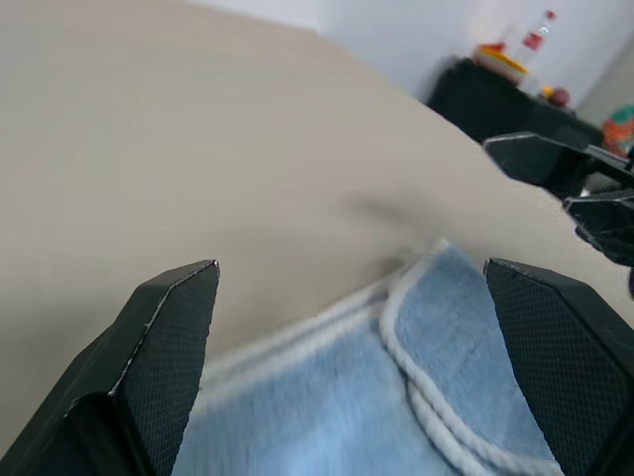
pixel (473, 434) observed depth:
188 mm.
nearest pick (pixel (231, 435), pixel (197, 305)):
Pixel (197, 305).
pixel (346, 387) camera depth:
176 mm.
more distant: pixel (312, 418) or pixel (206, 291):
Pixel (312, 418).
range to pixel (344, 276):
246 mm.
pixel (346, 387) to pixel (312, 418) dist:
25 mm.
